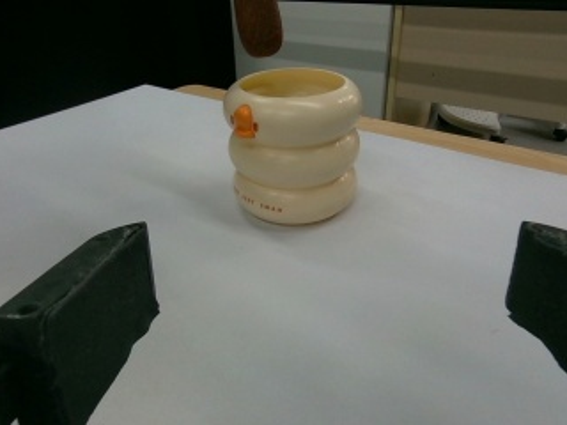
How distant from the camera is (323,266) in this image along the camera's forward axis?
26.1 centimetres

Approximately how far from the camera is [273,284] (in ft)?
0.819

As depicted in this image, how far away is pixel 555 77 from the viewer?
114.5 centimetres

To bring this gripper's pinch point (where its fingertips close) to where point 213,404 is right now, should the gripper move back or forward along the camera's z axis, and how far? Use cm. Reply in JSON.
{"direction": "forward", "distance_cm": 7.2}

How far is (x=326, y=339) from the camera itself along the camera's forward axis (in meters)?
0.212

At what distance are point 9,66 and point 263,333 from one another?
104.7cm

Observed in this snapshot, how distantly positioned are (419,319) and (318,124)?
0.448 feet

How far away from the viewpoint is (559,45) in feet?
3.594

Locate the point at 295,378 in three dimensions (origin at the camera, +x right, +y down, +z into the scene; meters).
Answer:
(0.006, 0.083, 0.193)

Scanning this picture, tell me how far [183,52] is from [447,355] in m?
1.358

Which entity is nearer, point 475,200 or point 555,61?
point 475,200

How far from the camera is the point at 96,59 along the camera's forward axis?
1.089 m

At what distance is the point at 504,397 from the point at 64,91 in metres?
1.181

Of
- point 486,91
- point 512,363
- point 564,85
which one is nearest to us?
point 512,363

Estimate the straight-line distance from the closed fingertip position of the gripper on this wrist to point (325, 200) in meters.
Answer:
0.179

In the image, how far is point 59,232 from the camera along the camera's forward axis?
0.309m

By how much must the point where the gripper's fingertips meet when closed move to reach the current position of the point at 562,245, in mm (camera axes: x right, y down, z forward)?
(42, 0, -39)

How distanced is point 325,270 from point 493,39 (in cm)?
127.2

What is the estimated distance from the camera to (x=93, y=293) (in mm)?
71

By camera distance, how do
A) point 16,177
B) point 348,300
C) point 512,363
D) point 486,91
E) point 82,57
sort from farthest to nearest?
point 486,91 > point 82,57 > point 16,177 > point 348,300 > point 512,363

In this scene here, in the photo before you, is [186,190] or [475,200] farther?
[186,190]

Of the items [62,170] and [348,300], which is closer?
[348,300]

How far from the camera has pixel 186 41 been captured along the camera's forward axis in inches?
52.28

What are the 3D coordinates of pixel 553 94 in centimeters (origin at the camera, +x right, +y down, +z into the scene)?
(85.2, -37.2, 117.6)

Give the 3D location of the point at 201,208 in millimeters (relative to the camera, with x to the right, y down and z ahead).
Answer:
(-70, -4, 331)

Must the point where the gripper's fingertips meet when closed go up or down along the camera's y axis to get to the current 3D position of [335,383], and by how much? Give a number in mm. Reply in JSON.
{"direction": "down", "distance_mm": 78}

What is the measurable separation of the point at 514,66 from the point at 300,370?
1352 mm
